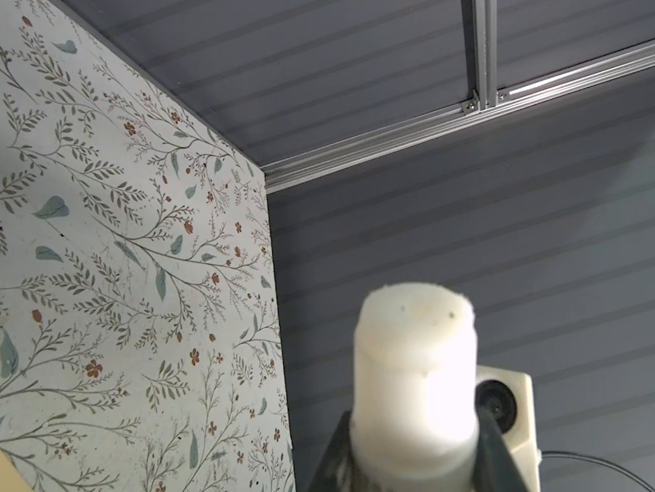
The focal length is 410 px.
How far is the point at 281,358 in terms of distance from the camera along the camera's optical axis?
2.340ft

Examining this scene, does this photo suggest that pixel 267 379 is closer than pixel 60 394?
No

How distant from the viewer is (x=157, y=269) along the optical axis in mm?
506

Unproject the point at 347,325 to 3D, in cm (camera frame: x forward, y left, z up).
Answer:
(73.2, -4.2, -12.6)

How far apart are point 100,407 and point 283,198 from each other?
0.501 metres

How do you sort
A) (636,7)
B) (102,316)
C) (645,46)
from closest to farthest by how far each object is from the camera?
(102,316) < (636,7) < (645,46)

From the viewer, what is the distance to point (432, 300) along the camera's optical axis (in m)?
0.074

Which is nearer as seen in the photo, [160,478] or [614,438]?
[160,478]

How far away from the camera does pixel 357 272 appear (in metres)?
0.748

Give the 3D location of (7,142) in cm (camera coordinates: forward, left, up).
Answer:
(38.7, 25.2, 8.2)

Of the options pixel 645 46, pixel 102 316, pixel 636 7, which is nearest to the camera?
pixel 102 316

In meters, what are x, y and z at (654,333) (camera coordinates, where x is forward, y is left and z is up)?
(0.534, -0.483, -0.125)

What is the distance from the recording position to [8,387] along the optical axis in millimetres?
351

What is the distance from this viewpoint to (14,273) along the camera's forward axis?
37.1 centimetres

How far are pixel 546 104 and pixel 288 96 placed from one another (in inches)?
18.36

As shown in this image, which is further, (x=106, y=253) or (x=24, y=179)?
(x=106, y=253)

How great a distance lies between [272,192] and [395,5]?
444 mm

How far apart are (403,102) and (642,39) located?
436 mm

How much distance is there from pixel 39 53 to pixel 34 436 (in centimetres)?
30.9

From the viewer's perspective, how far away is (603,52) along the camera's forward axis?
0.616 metres

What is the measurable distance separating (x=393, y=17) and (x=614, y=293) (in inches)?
20.08

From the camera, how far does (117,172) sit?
48.4 centimetres

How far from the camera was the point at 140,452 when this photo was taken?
43.6 cm
